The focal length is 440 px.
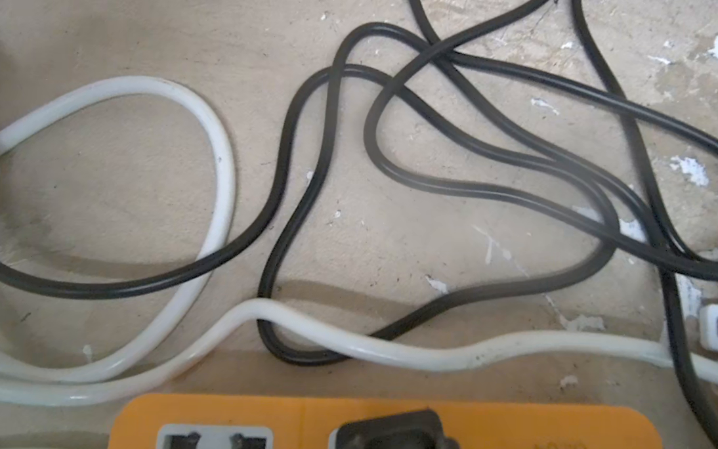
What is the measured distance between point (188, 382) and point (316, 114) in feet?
0.366

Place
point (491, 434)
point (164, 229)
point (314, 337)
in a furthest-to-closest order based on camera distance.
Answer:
point (164, 229)
point (314, 337)
point (491, 434)

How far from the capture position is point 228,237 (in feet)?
0.590

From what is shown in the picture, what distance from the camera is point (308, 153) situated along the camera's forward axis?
19.0 cm

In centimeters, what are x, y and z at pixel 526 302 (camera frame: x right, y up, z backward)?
(6.4, -2.7, -16.4)

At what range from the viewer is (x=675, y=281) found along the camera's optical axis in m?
0.159

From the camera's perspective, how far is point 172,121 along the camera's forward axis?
0.198 m

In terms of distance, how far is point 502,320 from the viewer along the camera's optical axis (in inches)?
6.41

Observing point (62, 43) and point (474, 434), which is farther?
point (62, 43)

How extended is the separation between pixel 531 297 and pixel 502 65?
0.302 ft

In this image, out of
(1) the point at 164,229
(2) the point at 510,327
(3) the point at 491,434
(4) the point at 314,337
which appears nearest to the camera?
(3) the point at 491,434

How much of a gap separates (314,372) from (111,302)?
83 millimetres

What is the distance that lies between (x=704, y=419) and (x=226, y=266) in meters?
0.179

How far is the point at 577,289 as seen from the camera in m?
0.164

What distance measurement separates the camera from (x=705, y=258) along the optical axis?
0.526 feet

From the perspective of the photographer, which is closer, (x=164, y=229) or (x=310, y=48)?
(x=164, y=229)

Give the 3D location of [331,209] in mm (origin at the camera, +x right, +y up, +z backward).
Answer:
(-10, 6, -181)

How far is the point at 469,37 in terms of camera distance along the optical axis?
0.197m

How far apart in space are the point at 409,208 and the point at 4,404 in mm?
162

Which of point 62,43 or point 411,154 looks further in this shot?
point 62,43

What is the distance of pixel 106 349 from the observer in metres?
0.171

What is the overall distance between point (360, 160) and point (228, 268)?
2.63 inches

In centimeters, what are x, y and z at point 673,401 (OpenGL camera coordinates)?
(11.2, -5.8, -15.0)
